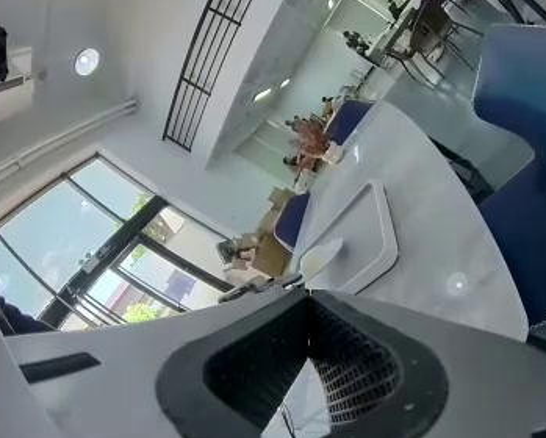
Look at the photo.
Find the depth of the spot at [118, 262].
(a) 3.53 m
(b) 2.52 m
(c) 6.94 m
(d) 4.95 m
a
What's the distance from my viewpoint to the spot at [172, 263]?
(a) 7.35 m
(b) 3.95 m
b
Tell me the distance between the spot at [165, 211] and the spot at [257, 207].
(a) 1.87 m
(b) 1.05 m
a
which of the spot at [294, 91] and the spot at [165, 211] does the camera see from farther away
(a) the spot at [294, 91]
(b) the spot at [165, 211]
a
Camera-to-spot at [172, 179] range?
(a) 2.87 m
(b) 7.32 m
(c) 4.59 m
c
